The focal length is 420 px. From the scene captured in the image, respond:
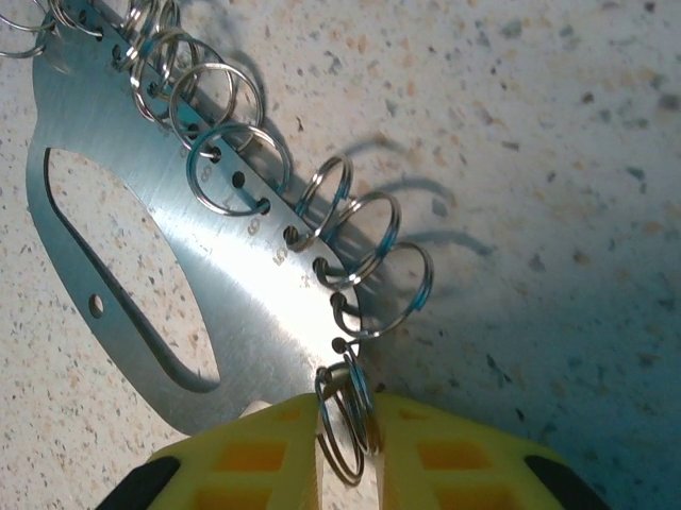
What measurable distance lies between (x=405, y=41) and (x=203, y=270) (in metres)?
0.076

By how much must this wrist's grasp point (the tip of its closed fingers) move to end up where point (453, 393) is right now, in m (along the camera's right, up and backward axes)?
(0.022, 0.007, 0.007)

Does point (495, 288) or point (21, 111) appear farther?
point (21, 111)

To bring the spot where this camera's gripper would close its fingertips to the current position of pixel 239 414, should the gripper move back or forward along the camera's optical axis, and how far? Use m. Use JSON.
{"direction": "forward", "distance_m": 0.019}

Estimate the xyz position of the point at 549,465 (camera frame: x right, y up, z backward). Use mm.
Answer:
(30, -30, -60)

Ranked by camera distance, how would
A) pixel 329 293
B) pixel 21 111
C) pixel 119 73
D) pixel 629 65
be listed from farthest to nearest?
pixel 21 111 > pixel 119 73 > pixel 329 293 > pixel 629 65

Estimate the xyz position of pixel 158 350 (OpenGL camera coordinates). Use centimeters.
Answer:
(-5.6, -2.8, -12.6)

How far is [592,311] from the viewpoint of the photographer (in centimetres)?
7.4

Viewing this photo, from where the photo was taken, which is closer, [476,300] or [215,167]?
[476,300]

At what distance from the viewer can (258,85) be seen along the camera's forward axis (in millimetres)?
102

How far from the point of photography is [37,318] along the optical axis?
15.5cm

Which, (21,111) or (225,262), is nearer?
(225,262)

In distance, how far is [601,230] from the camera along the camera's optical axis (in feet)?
0.237

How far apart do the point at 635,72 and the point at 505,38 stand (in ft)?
0.073

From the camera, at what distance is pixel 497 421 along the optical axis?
8.3 cm

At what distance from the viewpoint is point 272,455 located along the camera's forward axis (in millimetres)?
70

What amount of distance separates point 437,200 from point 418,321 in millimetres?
26

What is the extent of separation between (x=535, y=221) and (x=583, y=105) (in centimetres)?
2.1

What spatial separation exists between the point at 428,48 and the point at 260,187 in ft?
0.158

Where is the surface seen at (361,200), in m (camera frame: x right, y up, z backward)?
(0.004, 0.013, -0.092)

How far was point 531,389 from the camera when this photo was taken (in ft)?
0.261

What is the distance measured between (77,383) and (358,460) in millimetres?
112

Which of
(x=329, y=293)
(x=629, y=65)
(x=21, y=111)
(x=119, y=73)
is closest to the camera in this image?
(x=629, y=65)

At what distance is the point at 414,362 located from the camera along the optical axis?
0.090 metres

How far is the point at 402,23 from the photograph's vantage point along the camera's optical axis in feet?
0.279

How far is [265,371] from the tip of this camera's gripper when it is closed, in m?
0.026

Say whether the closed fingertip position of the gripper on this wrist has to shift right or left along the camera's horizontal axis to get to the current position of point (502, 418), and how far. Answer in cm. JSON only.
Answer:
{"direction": "right", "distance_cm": 3.1}
